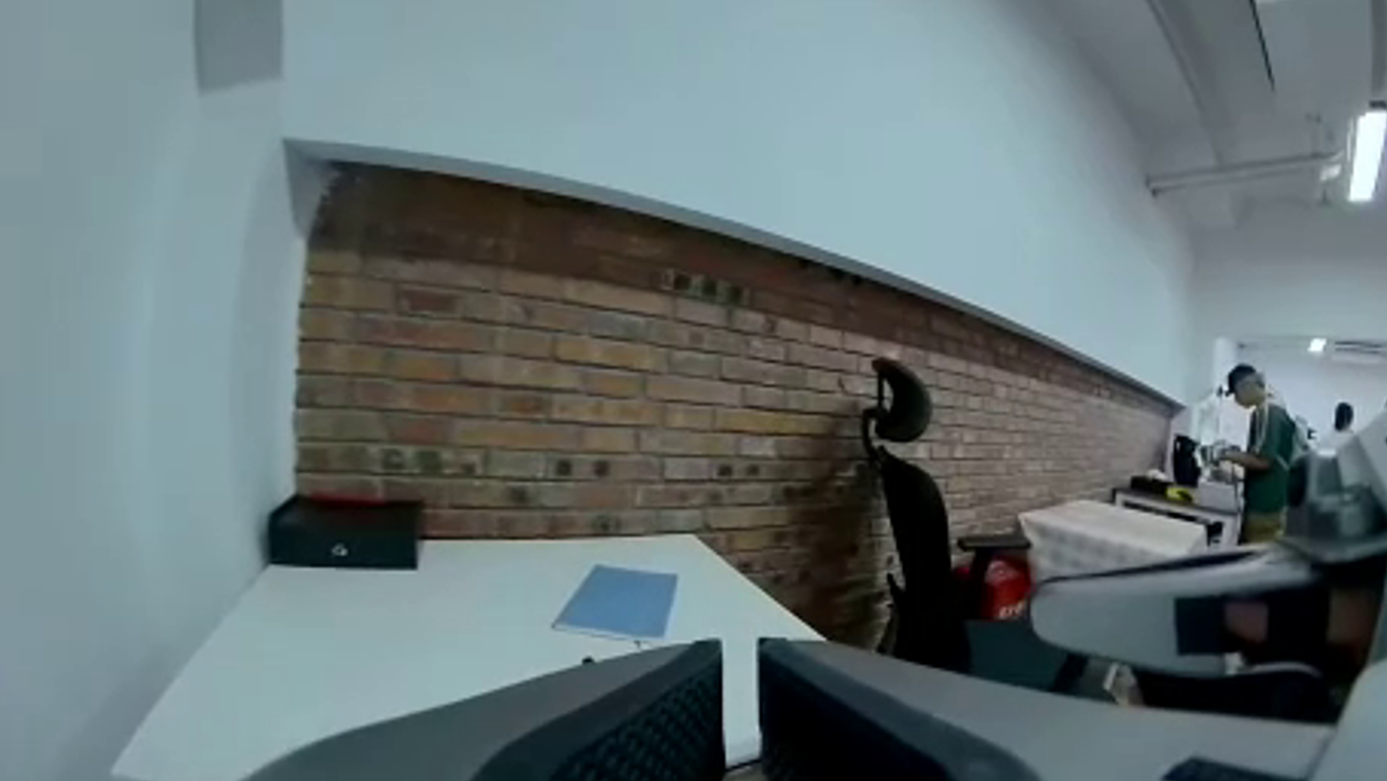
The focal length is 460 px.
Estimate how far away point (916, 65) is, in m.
1.08
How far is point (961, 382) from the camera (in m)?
1.48
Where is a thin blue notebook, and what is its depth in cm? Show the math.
Pixel: (620, 602)
Edge pixels: (574, 596), (668, 609)
Size in the image = √((668 - 574)² + (609 - 596)²) = 95 px
Real size ≈ 14.4 cm
Depth = focal length · real size / size in the image = 460 · 14.4 / 95 = 69.7 cm
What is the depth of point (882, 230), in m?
1.05
